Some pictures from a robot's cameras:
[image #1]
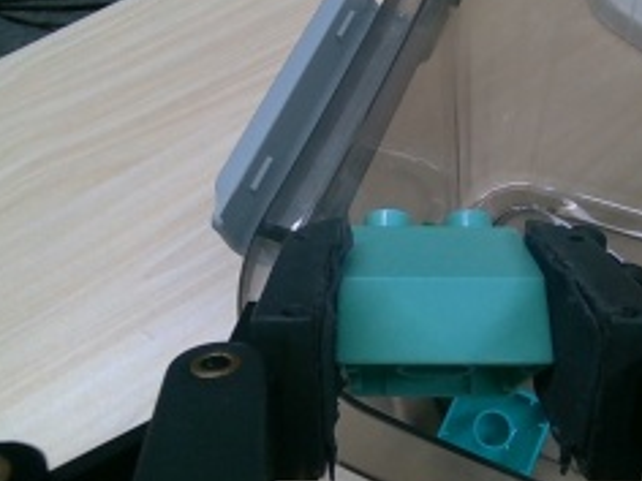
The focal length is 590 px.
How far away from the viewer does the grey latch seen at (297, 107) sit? 15.7 centimetres
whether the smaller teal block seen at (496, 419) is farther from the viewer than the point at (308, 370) yes
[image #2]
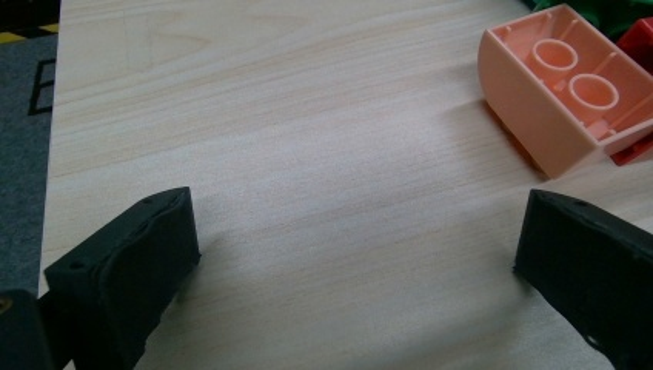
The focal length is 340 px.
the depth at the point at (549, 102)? 9.2 centimetres
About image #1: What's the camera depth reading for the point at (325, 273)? 8.8 centimetres
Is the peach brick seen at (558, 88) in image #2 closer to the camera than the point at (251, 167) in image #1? yes
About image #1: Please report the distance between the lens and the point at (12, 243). 29.6 centimetres
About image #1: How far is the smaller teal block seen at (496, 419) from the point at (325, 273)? 13.4 centimetres
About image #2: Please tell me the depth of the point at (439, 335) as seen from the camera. 8.8 centimetres
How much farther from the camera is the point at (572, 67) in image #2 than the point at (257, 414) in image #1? 3.6 centimetres
